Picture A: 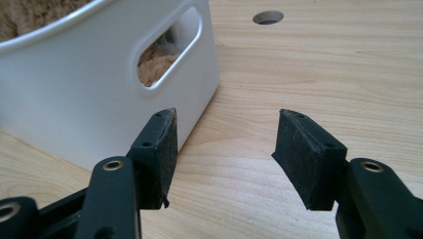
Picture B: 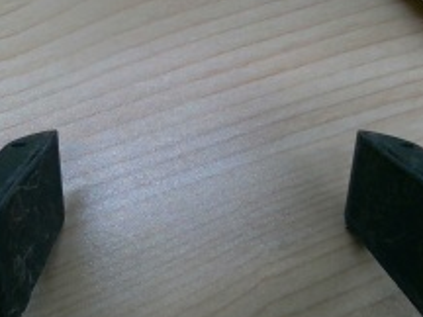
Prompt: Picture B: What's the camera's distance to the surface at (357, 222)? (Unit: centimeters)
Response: 10.2 cm

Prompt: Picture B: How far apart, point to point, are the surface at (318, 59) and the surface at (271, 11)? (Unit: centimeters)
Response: 2.6 cm

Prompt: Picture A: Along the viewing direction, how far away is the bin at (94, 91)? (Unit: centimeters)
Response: 11.8 cm

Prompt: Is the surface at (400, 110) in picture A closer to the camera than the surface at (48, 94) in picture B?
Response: no

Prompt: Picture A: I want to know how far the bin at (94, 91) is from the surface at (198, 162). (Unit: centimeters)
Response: 12.0 cm

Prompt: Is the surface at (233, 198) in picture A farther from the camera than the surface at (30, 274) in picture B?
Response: yes

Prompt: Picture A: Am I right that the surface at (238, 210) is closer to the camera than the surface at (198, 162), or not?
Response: yes

